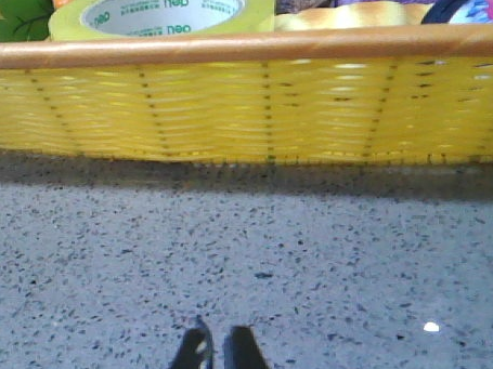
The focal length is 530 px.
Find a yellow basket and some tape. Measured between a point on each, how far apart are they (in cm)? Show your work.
Yellow basket: at (407, 94), depth: about 18.6 cm
Tape: at (169, 5), depth: about 30.3 cm
Difference in the image plane: about 12.1 cm
Depth difference = 30.3 - 18.6 = 11.7 cm
Total distance = sqrt(difference in the image plane^2 + depth difference^2) = sqrt(12.1^2 + 11.7^2) = 16.8 cm
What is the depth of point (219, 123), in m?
0.217
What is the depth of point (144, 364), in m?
0.168
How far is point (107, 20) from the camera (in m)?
0.288
